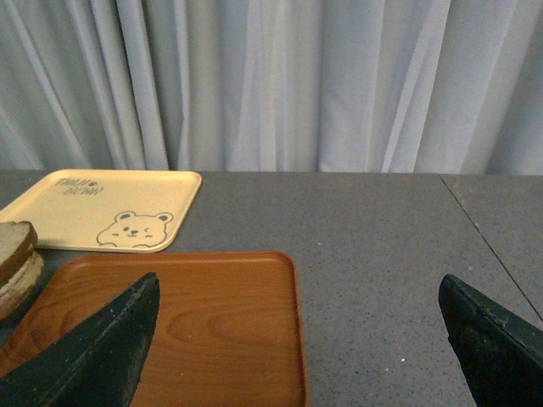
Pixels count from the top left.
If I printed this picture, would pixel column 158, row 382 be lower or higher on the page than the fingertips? lower
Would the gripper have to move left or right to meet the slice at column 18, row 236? left
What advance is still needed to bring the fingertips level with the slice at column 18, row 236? around 24.3 cm
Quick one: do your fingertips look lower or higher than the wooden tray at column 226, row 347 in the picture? higher
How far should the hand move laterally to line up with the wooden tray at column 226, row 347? 5.5 cm to the left
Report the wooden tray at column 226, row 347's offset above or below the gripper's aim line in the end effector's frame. 23.1 cm down
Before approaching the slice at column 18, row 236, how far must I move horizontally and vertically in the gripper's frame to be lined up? 30.4 cm to the left / 15.5 cm down
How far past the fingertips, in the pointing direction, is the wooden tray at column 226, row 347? around 15.4 cm
